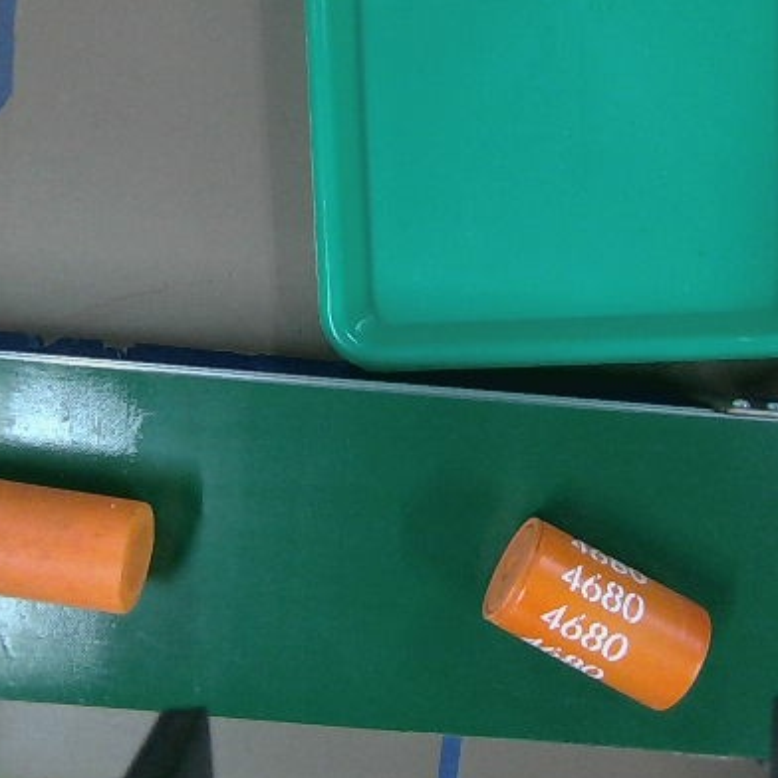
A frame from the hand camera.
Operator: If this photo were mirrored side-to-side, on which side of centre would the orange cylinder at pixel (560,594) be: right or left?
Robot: left
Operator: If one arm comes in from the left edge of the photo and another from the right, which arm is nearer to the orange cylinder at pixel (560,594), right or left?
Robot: right
